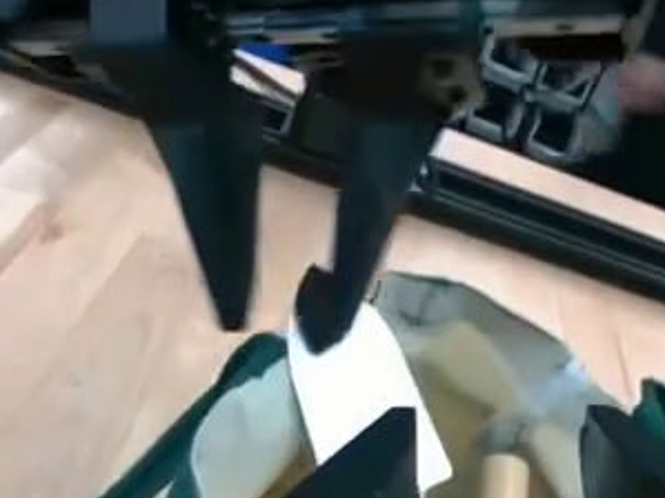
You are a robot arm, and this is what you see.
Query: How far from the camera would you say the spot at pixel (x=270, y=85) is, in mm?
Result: 618 mm
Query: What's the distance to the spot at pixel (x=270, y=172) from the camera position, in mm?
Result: 555 mm
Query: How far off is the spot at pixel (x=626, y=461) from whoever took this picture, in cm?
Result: 8.0 cm
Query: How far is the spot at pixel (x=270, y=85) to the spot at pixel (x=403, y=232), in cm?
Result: 17.8 cm
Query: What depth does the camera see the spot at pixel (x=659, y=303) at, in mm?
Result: 568 mm
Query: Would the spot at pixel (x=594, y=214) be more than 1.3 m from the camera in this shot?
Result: no
